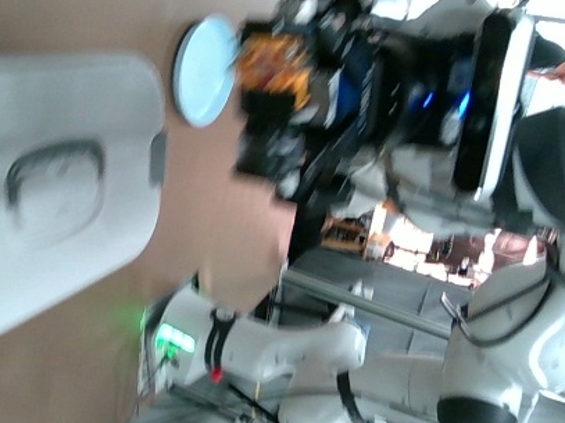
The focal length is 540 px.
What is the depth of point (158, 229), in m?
1.009
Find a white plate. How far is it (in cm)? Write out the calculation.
Location: (208, 47)
Edge pixels: (198, 127), (209, 15)
Size in the image = √((209 − 198)² + (127 − 15)²) = 113 px
Real size ≈ 19.6 cm
Distance = focal length × real size ÷ size in the image = 540 × 19.6 ÷ 113 = 93.7 cm
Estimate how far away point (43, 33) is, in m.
0.638
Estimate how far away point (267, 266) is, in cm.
164.9
